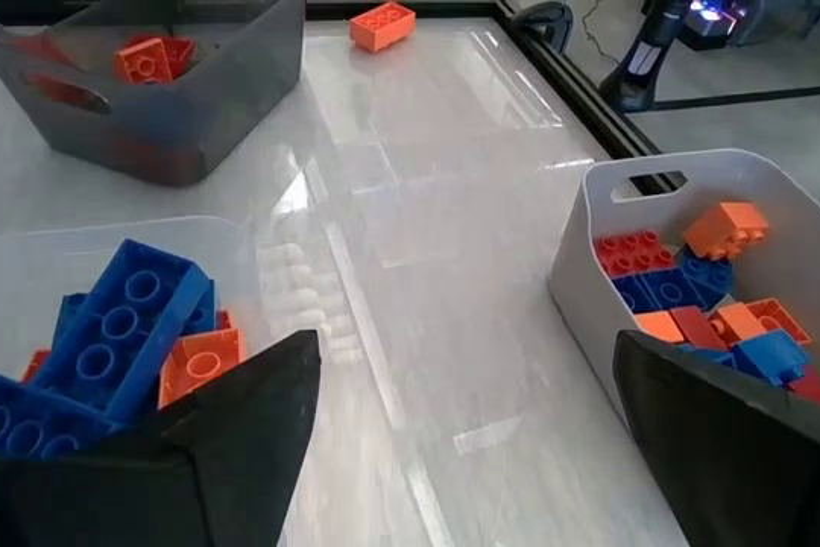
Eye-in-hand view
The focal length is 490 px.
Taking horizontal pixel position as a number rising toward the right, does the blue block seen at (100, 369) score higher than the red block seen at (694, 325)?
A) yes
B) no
B
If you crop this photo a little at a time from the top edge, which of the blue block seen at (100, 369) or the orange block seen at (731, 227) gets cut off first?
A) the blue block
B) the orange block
B
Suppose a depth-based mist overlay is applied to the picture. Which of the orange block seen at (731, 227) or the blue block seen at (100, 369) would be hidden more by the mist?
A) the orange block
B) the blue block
A
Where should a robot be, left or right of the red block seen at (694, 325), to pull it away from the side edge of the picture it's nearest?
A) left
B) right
A
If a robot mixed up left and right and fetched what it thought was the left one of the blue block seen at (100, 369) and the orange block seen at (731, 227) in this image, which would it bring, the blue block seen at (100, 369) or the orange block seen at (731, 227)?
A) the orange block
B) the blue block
A
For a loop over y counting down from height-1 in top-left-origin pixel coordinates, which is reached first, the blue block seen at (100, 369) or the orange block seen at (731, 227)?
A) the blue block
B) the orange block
A
